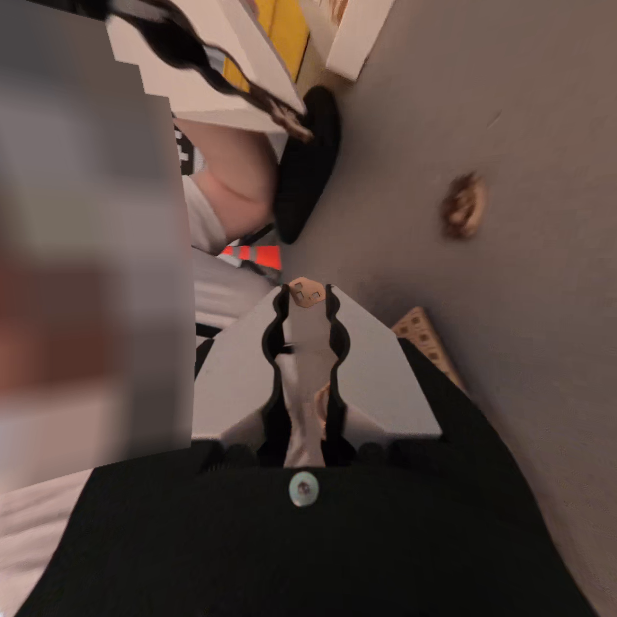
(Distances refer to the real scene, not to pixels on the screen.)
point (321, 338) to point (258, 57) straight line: 9.2 in.
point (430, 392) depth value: 2.9 in.
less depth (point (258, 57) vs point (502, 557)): Point (502, 557).
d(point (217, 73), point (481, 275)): 6.6 in.
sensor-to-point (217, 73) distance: 5.1 in.
